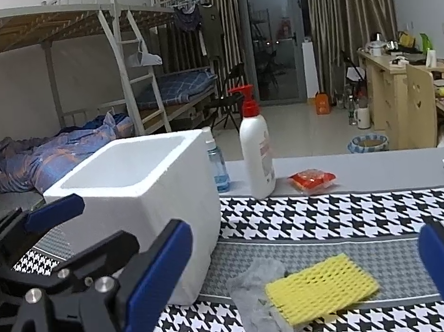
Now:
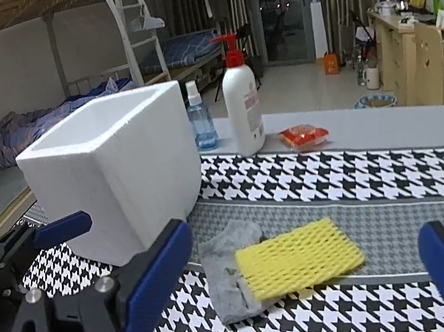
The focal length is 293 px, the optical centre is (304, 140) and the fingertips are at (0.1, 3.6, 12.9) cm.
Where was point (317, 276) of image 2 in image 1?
[340, 303]
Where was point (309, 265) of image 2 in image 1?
[332, 294]
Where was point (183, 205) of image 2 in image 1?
[207, 245]
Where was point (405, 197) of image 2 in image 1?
[408, 233]
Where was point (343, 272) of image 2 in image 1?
[361, 298]
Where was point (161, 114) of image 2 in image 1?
[192, 161]
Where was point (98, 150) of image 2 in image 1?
[144, 195]
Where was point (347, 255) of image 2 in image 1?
[363, 284]
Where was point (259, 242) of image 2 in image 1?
[285, 277]
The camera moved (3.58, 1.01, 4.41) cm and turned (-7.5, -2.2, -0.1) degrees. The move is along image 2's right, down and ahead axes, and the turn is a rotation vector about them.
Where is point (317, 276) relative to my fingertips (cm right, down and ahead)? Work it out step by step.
Same point in image 1: (340, 303)
Lens distortion: too large to triangulate
Depth ≈ 24.2 cm
Right of the camera ≈ 1.2 cm
Down from the camera ≈ 12.2 cm
Offset = (right, down, depth) − fingertips = (1.2, 12.2, 24.2) − (0.1, 3.6, 12.9) = (1.1, 8.6, 11.3) cm
Between the fingers? no
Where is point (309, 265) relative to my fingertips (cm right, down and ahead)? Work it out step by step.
Same point in image 1: (332, 294)
Lens distortion: too large to triangulate
Depth ≈ 25.4 cm
Right of the camera ≈ 0.4 cm
Down from the camera ≈ 11.6 cm
Offset = (right, down, depth) − fingertips = (0.4, 11.6, 25.4) − (0.1, 3.6, 12.9) = (0.3, 8.0, 12.5) cm
Between the fingers? no
